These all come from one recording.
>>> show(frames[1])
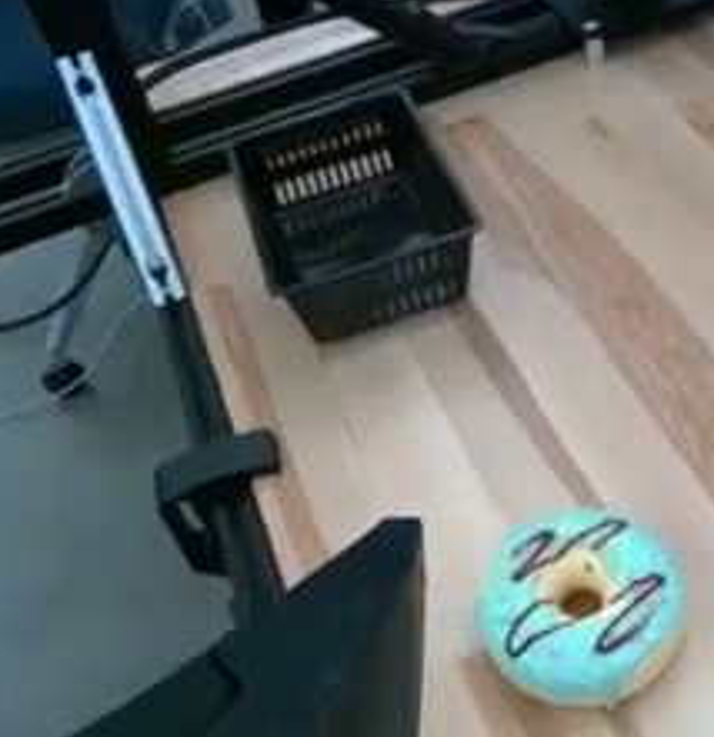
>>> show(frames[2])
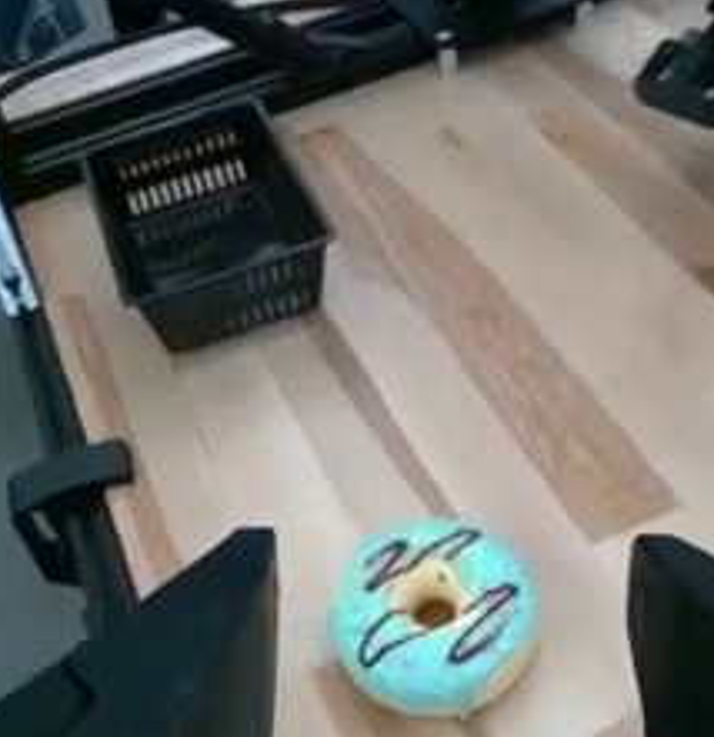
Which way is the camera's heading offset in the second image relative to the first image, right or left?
right
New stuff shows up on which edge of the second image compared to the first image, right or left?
right
